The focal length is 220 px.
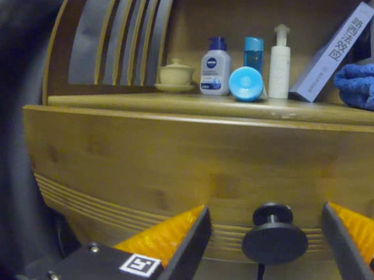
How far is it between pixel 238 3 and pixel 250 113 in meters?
0.47

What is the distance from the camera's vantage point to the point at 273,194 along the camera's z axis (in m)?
0.14

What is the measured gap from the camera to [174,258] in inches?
3.65

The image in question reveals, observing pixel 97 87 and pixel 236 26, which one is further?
pixel 236 26

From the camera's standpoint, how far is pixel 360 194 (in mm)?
119

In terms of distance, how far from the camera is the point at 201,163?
0.15 metres

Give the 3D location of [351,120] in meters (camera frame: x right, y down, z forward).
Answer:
(0.112, -0.015, 0.121)

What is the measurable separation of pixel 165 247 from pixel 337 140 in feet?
0.42

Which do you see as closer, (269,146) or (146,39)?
(269,146)

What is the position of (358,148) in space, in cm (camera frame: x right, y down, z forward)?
(11.1, 0.9, 11.3)

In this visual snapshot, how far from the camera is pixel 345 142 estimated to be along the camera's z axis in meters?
0.12

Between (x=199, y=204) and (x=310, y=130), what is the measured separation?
0.329 ft

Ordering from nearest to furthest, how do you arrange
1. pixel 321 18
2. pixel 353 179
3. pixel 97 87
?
1. pixel 353 179
2. pixel 97 87
3. pixel 321 18

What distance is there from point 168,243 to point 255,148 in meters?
0.09

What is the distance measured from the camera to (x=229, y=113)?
0.15m

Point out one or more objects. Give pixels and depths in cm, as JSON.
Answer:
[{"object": "white pump bottle", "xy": [279, 64], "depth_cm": 39.2}, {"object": "blue bottle", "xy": [249, 75], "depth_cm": 17.4}, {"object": "blue cap", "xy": [218, 44], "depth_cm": 39.6}, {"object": "countertop", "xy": [263, 108], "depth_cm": 14.4}, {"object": "small lidded cup", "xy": [176, 75], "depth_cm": 41.9}]

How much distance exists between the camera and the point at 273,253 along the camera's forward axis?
0.386ft

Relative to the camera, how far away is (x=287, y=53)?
383 millimetres
